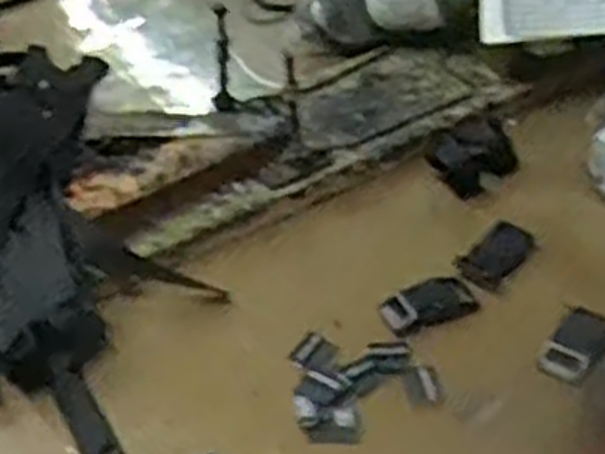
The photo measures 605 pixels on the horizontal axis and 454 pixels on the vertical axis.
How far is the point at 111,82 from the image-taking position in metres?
0.79

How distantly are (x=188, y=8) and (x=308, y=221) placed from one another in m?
0.33

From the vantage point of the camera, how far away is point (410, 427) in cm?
52.0

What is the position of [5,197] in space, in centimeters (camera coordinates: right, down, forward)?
(-15.9, -1.6, 56.3)

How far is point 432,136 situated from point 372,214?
0.247 ft

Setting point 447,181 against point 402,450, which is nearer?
point 402,450

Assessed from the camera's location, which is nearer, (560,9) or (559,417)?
(559,417)

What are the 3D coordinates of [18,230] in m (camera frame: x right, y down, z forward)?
(-0.149, 0.002, 0.554)

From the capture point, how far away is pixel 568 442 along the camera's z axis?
0.50 m

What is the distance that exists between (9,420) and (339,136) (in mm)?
283

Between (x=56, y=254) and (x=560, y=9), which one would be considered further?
(x=560, y=9)

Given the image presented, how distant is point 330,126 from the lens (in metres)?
0.70

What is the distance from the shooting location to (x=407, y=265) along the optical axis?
2.005 feet

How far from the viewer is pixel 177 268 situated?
59.7 centimetres

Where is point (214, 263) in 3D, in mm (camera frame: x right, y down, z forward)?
(-51, 21, 606)

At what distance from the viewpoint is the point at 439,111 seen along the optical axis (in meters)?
0.71

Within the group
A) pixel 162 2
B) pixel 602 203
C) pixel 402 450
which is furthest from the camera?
pixel 162 2

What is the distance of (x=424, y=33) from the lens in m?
0.76

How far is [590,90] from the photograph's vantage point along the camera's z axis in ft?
2.38

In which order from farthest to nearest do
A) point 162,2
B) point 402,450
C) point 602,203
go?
point 162,2
point 602,203
point 402,450

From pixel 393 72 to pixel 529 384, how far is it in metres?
0.29

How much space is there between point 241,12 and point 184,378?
426 mm
